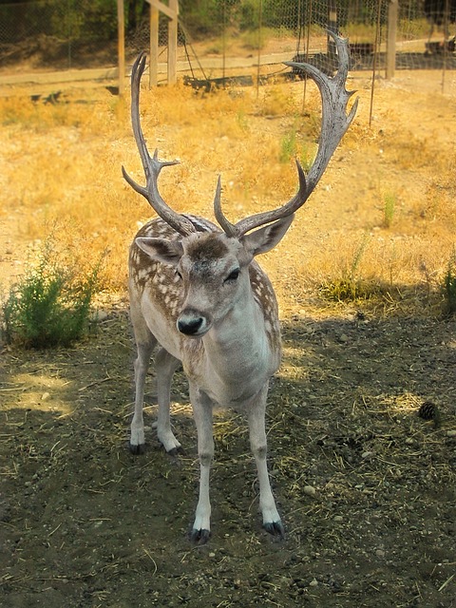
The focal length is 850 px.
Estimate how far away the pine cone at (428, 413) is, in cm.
558.2
